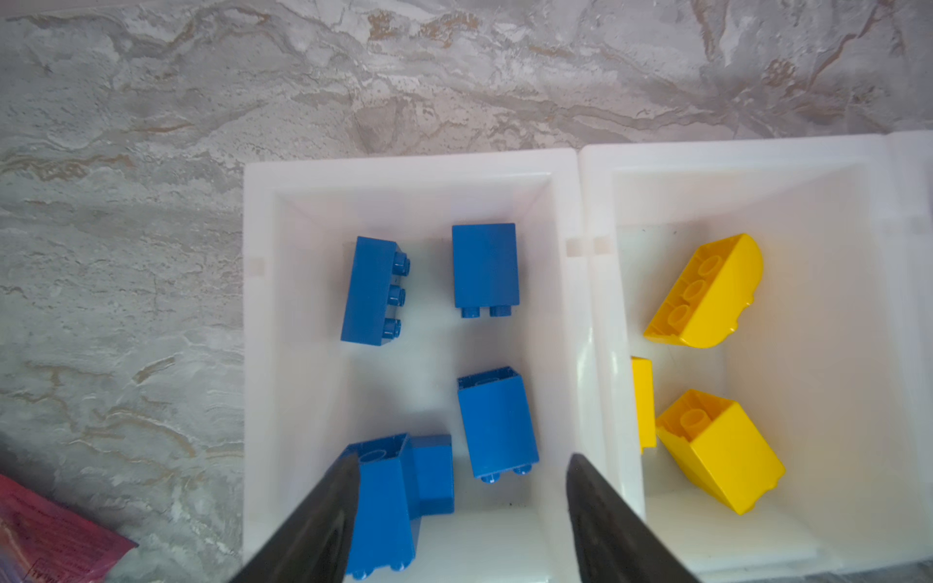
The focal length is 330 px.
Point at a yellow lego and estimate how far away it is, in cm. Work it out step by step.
Pixel: (695, 320)
Edge pixels: (680, 345), (750, 236)
Span in pixels = sqrt((750 - 680)**2 + (345 - 236)**2) = 130 px
Physical span ~ 6.5 cm
Depth = focal length * physical span / span in pixels = 330 * 6.5 / 130 = 16.5 cm
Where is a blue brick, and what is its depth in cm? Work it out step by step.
Pixel: (490, 393)
Edge pixels: (465, 431), (530, 418)
Span in pixels = sqrt((530 - 465)**2 + (431 - 418)**2) = 66 px
Physical span ~ 3.1 cm
Depth = focal length * physical span / span in pixels = 330 * 3.1 / 66 = 15.5 cm
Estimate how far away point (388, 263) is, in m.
0.158
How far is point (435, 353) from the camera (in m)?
0.187
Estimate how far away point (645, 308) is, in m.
0.194
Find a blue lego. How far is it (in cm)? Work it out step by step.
Pixel: (484, 244)
Edge pixels: (483, 224), (487, 306)
Span in pixels = sqrt((487 - 483)**2 + (306 - 224)**2) = 82 px
Physical span ~ 3.8 cm
Depth = focal length * physical span / span in pixels = 330 * 3.8 / 82 = 15.3 cm
